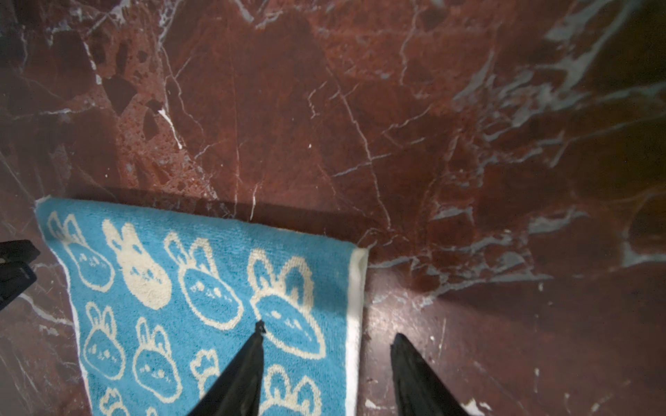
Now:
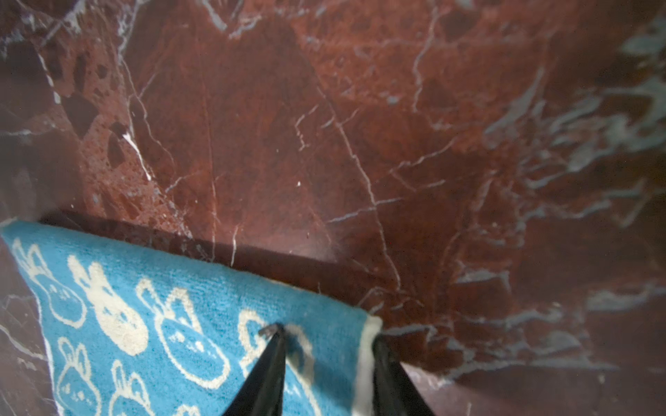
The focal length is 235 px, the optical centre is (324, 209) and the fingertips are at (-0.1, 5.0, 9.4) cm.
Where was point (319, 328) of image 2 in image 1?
[318, 255]
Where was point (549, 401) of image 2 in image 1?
[504, 310]
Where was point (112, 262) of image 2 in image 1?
[143, 222]
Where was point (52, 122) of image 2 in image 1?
[92, 101]
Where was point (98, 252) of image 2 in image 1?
[130, 215]
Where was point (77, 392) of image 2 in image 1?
[103, 351]
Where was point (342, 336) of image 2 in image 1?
[336, 257]
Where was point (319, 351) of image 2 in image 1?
[318, 274]
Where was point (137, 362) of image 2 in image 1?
[160, 314]
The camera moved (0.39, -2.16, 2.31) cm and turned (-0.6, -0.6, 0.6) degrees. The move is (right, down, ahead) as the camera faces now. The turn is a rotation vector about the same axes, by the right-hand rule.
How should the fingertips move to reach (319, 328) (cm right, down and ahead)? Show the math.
In image 1: (318, 255)
Lens distortion: small
Without the rotation = (318, 255) rotated by (0.6, 0.6, -0.6) degrees = (321, 252)
Disparity in y = 252 - 328 = -76 px
Pixels from centre = 252 - 209 = 43 px
Depth = (focal length * move down - pixels from centre * move ahead) / disparity = (235 * (-2.16) - 43 * 2.31) / (-76) = (-507.6 - 99.33) / (-76) = -606.93 / (-76) = 8.0 cm
Right of the camera: about -0.2 cm
Down from the camera: about 3.8 cm
From the fingertips = (right, down, depth) - fingertips = (-0.2, 3.8, 8.0) - (-0.1, 5.0, 9.4) = (-0.1, -1.2, -1.4) cm
Between the fingers? maybe
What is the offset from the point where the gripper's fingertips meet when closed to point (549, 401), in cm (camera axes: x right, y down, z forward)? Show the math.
In image 1: (504, 310)
Lens distortion: small
Without the rotation = (504, 310) rotated by (0.6, 0.6, -0.6) degrees = (508, 306)
Disparity in y = 306 - 401 = -95 px
Pixels from centre = 306 - 209 = 97 px
Depth = (focal length * move down - pixels from centre * move ahead) / disparity = (235 * (-2.16) - 97 * 2.31) / (-95) = (-507.6 - 224.07) / (-95) = -731.67 / (-95) = 7.7 cm
Right of the camera: about 7.4 cm
Down from the camera: about 5.9 cm
From the fingertips = (right, down, depth) - fingertips = (7.4, 5.9, 7.7) - (-0.1, 5.0, 9.4) = (7.5, 0.9, -1.7) cm
Between the fingers? no
